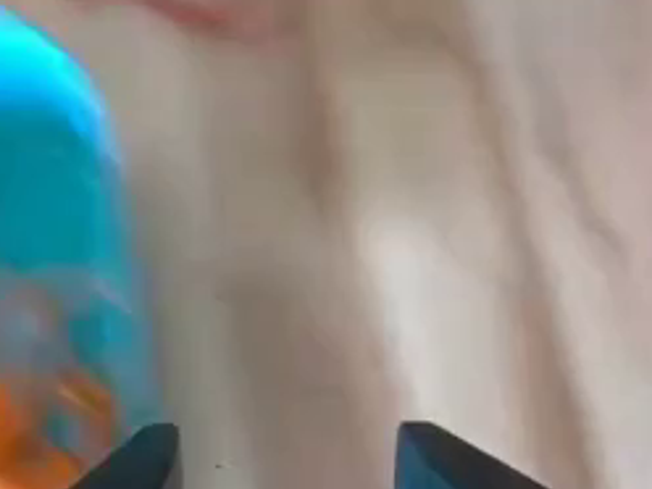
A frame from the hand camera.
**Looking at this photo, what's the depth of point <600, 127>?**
~0.241 metres.

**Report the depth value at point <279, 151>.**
~0.243 metres.

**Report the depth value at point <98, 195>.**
~0.236 metres.

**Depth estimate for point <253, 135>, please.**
~0.244 metres.

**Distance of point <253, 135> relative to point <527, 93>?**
~0.075 metres.

